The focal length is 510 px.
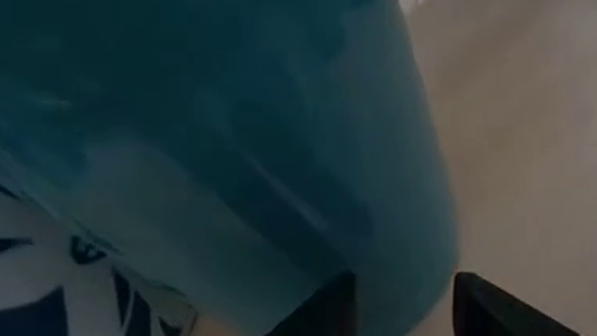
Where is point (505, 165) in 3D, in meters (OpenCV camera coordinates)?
(0.066, -0.001, 0.157)

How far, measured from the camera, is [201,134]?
93 millimetres

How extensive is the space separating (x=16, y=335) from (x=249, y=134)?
0.088 m

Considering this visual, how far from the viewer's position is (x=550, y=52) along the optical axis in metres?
0.183

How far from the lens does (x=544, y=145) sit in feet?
0.506

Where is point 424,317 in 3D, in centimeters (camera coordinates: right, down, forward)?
(3.4, 4.1, 13.3)

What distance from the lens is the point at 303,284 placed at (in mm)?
115

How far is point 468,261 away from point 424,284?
2.0cm

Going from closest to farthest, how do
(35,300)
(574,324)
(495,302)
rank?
(495,302)
(574,324)
(35,300)

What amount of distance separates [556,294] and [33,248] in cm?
13.0

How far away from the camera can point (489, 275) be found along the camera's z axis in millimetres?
133

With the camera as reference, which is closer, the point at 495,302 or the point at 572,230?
the point at 495,302

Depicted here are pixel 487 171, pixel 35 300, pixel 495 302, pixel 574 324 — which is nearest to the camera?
pixel 495 302

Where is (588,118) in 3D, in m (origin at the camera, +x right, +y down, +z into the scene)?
(0.092, -0.016, 0.153)

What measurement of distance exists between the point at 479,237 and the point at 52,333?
120mm

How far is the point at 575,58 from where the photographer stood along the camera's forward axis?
0.571ft

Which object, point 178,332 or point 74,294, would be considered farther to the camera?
point 178,332

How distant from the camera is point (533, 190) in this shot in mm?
144

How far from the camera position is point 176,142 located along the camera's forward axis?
0.094m

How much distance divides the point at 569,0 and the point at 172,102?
179mm

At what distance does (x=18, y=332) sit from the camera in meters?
0.134

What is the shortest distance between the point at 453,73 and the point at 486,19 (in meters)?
0.035
